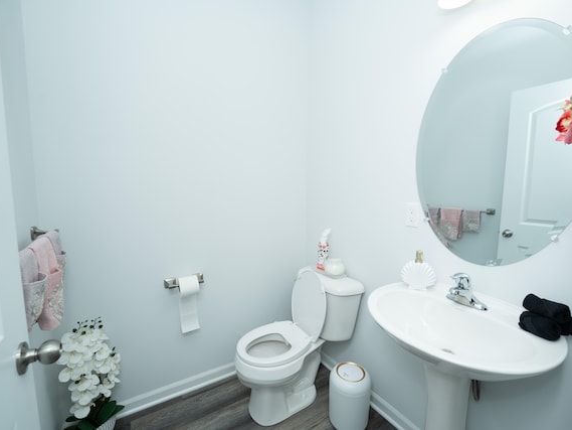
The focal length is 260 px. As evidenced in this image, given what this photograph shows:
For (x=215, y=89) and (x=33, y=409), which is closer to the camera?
(x=33, y=409)

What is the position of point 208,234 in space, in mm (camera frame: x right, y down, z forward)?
(-476, 118, 1624)

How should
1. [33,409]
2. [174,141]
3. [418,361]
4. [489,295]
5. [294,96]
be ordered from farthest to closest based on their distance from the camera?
1. [294,96]
2. [174,141]
3. [418,361]
4. [489,295]
5. [33,409]

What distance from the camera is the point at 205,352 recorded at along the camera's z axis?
5.58 feet

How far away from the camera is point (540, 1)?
81cm

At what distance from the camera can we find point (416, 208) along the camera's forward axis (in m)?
1.22

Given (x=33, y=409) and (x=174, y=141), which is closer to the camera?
(x=33, y=409)

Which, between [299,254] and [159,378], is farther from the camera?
[299,254]

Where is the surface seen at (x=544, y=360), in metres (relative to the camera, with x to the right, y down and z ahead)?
(0.72, 0.40, 0.68)

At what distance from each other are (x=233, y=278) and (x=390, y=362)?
1.06 meters

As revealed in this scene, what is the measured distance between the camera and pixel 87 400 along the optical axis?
3.88 feet

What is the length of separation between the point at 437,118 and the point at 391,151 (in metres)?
0.25

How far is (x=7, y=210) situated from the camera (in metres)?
0.55

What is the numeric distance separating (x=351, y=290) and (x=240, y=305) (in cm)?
78

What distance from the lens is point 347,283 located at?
1541mm

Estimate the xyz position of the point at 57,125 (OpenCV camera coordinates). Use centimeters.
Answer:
(-105, -41, 124)

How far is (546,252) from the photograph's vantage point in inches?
32.7

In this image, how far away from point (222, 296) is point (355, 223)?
3.23 feet

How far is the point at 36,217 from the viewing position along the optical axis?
4.05 feet

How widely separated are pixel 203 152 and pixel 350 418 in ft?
5.42

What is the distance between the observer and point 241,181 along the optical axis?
5.54ft

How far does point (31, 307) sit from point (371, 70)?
1.75 meters

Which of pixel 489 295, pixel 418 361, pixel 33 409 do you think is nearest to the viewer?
pixel 33 409
